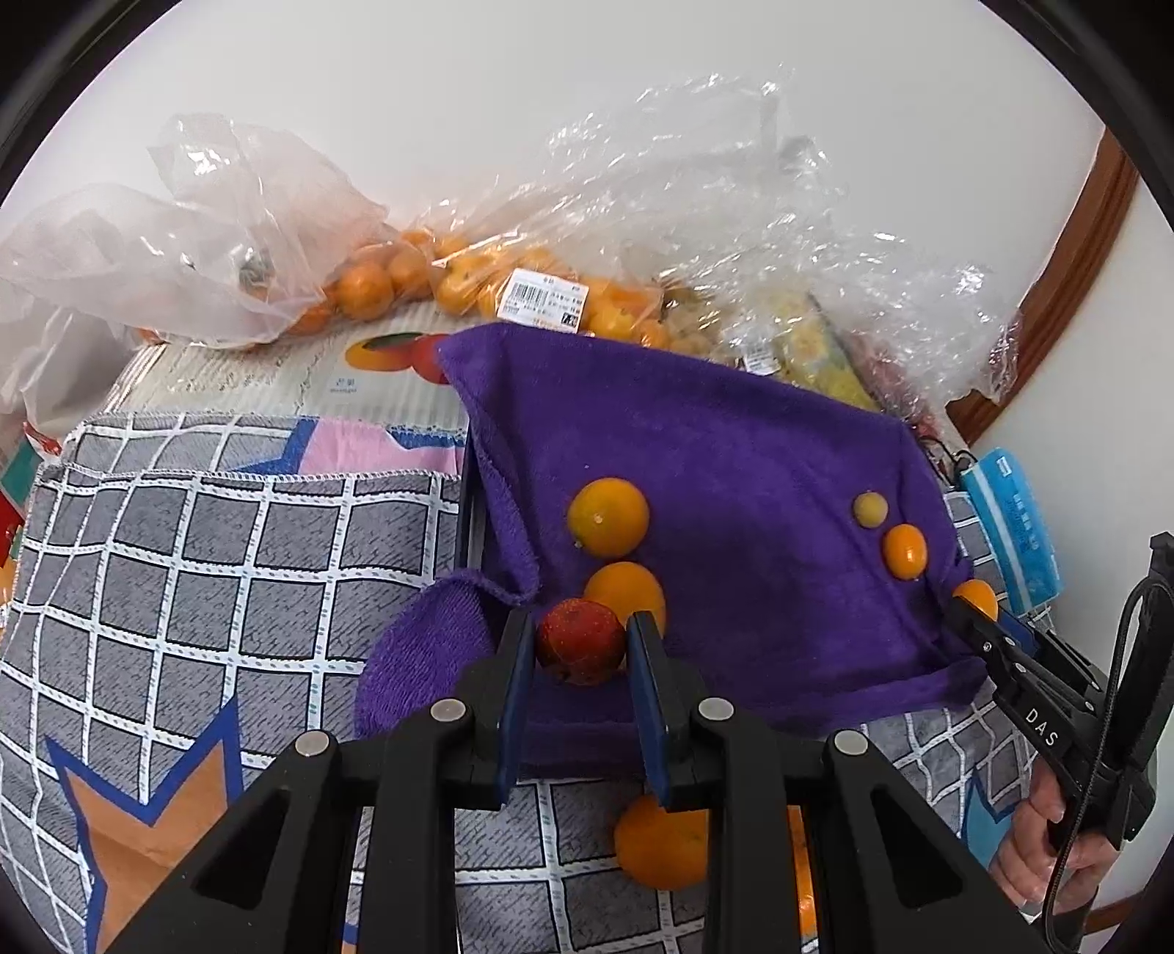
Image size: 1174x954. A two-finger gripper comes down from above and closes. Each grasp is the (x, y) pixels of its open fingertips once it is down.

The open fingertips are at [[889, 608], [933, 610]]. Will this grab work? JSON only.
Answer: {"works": false, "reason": "misses"}

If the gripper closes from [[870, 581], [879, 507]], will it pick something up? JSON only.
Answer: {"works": false, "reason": "slips"}

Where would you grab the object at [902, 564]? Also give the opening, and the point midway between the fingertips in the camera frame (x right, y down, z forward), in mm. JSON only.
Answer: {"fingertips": [[889, 597], [896, 521]], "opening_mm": 72, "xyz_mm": [207, 30, 244]}

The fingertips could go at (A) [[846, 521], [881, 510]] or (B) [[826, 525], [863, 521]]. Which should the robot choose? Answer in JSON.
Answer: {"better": "A", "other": "finger_hits_object"}

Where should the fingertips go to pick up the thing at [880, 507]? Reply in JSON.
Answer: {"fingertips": [[860, 546], [867, 488]]}

